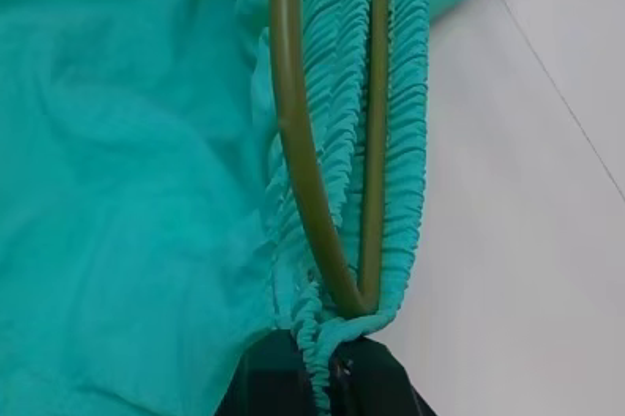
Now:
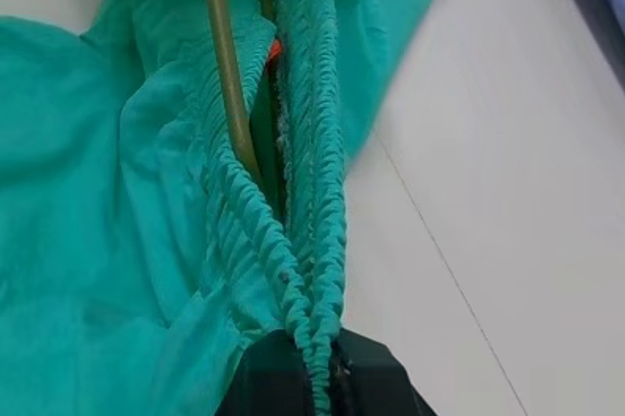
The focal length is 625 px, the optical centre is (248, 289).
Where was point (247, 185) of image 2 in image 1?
moved
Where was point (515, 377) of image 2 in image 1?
out of view
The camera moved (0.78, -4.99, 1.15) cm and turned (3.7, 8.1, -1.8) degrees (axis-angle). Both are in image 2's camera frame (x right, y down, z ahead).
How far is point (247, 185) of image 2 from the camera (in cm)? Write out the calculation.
Match in image 1: it moved, so can't triangulate
Estimated depth ≈ 11.5 cm
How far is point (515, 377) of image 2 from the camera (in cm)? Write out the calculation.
Match in image 1: out of view, so can't triangulate
Estimated depth ≈ 30.2 cm
